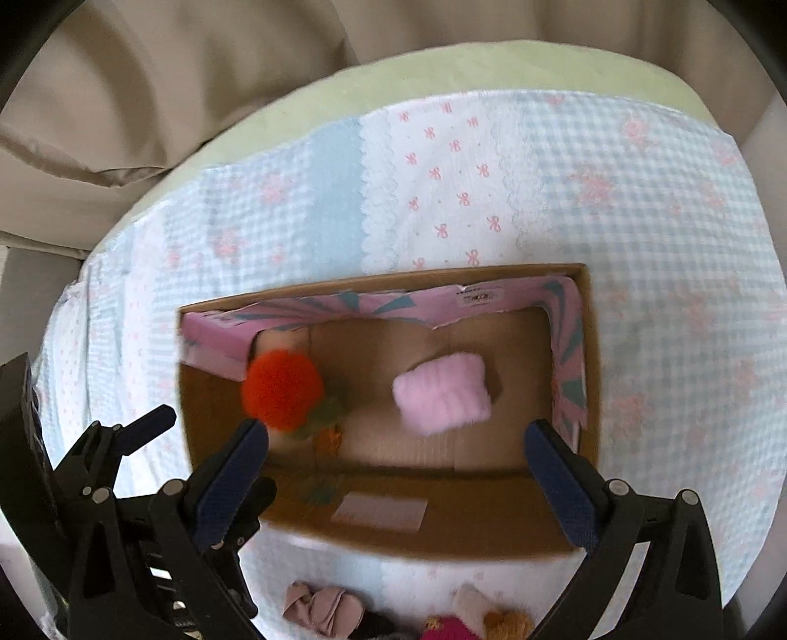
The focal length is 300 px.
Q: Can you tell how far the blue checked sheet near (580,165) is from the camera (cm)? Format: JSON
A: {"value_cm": 20.3}
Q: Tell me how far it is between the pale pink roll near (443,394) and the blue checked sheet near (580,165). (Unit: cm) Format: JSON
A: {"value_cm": 23.8}
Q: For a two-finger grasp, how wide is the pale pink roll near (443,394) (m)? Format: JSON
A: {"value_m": 0.064}
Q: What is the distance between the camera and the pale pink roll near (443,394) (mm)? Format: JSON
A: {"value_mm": 194}
